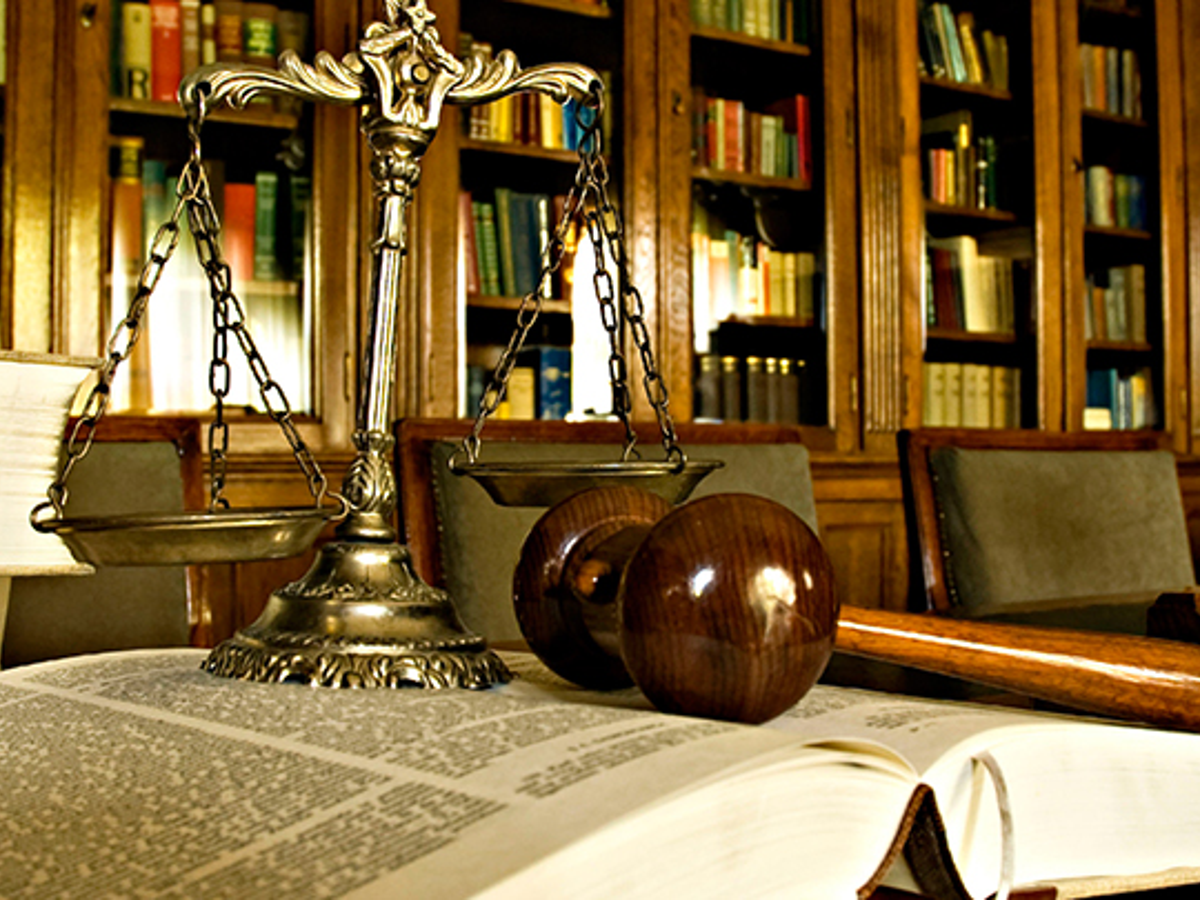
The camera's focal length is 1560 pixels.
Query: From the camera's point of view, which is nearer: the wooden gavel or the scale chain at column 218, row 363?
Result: The wooden gavel
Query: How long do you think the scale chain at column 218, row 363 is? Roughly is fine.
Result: ~17 centimetres
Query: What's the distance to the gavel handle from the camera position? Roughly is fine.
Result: ~47 centimetres
